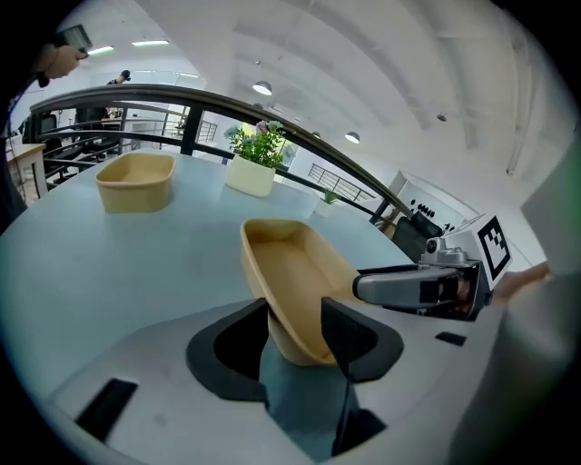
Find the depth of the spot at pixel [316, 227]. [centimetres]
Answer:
It's roughly 36.4 centimetres from the lens.
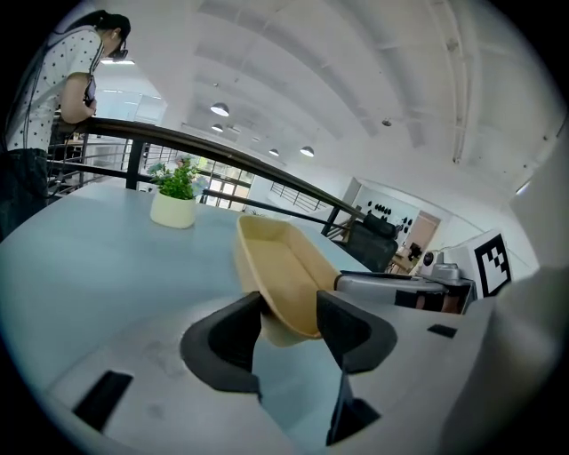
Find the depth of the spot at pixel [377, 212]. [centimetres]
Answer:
It's roughly 507.8 centimetres from the lens.
